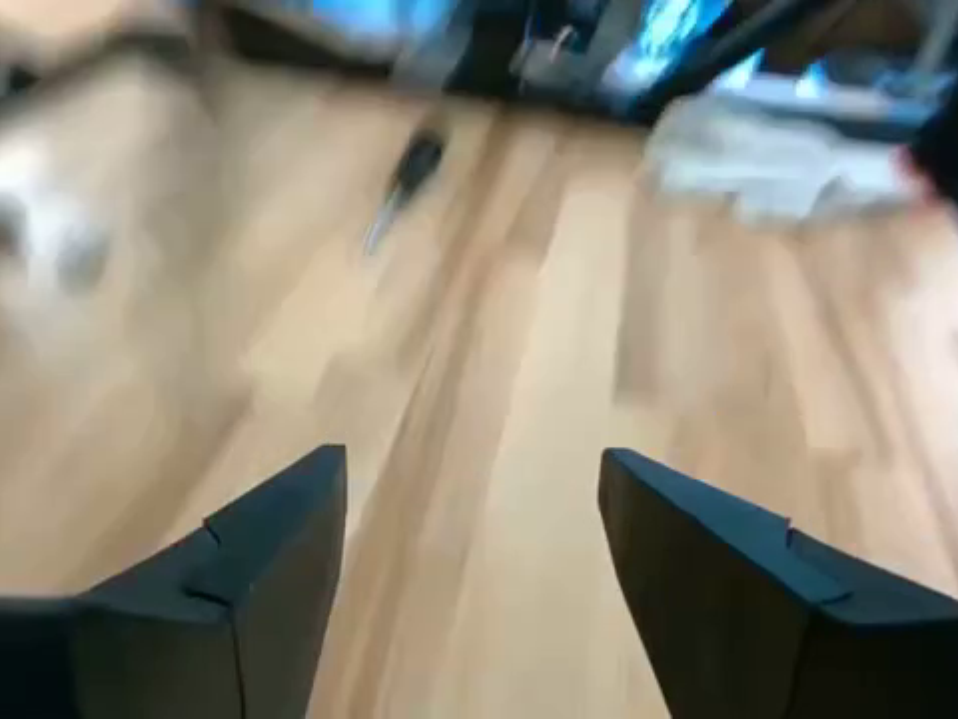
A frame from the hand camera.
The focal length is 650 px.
To be aimed dead at the screwdriver located at (420,160), I should move in my camera view up.
Along where the gripper points, the separation between its tips and the screwdriver located at (420,160) is 38.0 cm.
Relative to the jaws, the side-to-side position of the screwdriver located at (420,160) is 0.8 cm left.
